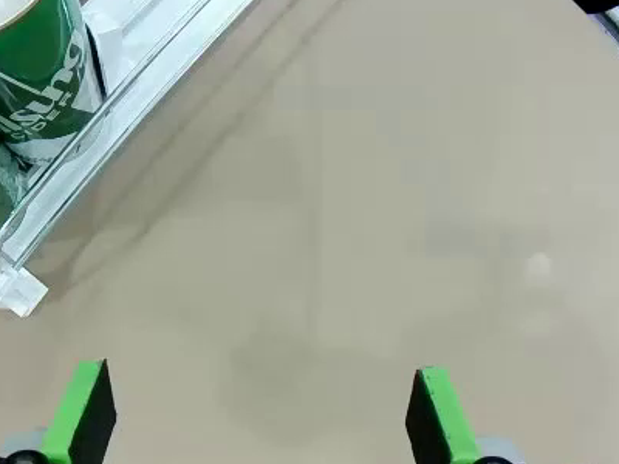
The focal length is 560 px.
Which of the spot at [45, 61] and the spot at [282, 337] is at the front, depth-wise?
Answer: the spot at [45, 61]
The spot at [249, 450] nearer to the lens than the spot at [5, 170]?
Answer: nope
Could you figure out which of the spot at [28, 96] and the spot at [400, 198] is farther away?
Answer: the spot at [400, 198]
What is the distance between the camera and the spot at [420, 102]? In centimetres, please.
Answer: roughly 30.0 cm
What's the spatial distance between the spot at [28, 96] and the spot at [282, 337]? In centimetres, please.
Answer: roughly 16.2 cm
